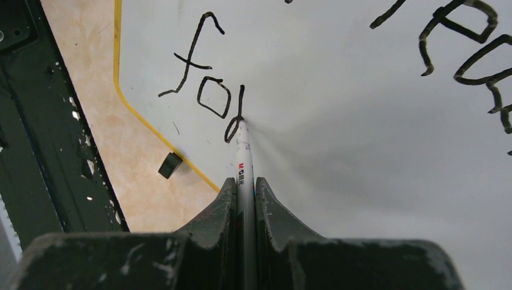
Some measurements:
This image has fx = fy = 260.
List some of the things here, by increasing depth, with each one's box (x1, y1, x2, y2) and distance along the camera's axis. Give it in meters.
1. small black block: [158, 153, 182, 179], 0.248 m
2. black metal beam: [0, 0, 128, 248], 0.294 m

